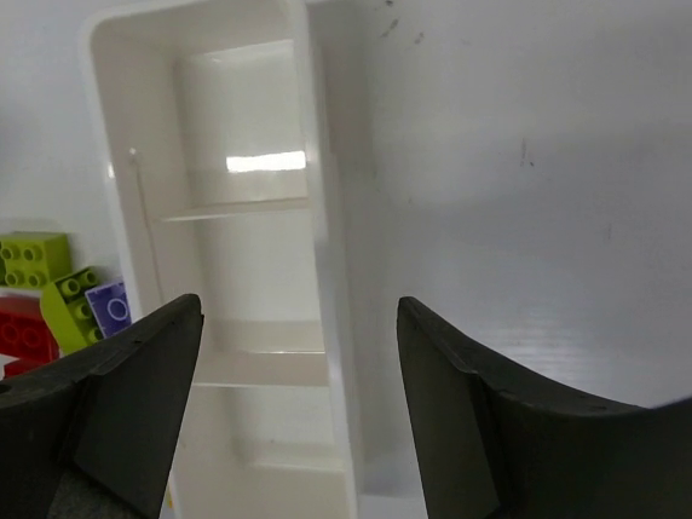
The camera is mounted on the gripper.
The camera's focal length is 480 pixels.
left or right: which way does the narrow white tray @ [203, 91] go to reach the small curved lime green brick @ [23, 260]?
Left.

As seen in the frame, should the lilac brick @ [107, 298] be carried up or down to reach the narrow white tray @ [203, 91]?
Up.

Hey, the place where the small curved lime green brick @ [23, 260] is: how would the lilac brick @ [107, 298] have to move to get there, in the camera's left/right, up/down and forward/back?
5.6cm to the left, 2.1cm up, 1.1cm forward.

